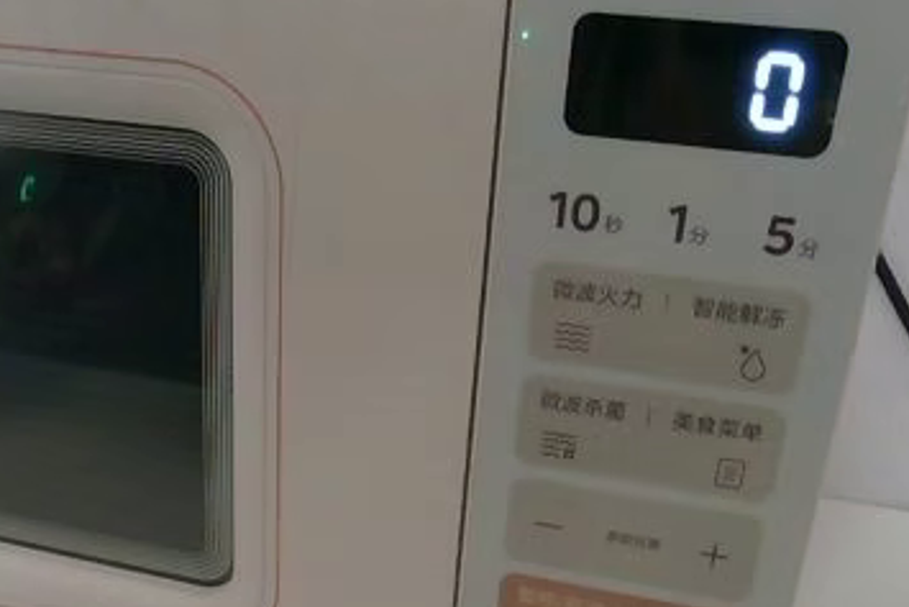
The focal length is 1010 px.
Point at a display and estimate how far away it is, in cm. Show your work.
Pixel: (649, 78)
Opposite edges: (569, 69), (839, 96)
Apparent span = sqrt((839 - 569)^2 + (96 - 69)^2) = 271 px
True span ≈ 5.3 cm
Depth = focal length * true span / apparent span = 1010 * 5.3 / 271 = 19.8 cm
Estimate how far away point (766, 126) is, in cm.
20.0
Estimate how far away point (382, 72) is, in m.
0.216
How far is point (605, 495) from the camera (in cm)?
23.7
